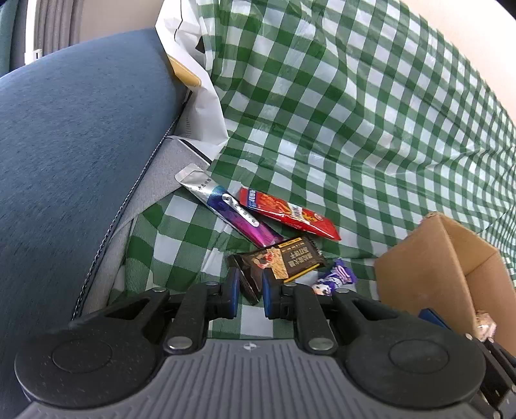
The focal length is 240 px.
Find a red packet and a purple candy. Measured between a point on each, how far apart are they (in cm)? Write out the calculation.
Red packet: pixel (290, 214), depth ≈ 30.1 cm
Purple candy: pixel (335, 279), depth ≈ 25.8 cm
Offset across the image ≈ 8.8 cm
Depth offset = 30.1 − 25.8 = 4.3 cm
Total distance = √(offset across the image² + depth offset²) = √(8.8² + 4.3²) = 9.8 cm
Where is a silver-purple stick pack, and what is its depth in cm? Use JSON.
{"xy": [232, 209], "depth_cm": 28.5}
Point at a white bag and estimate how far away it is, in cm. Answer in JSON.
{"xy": [193, 81], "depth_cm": 25.5}
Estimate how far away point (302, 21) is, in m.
0.285
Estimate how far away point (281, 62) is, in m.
0.343
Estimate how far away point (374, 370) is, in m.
0.042
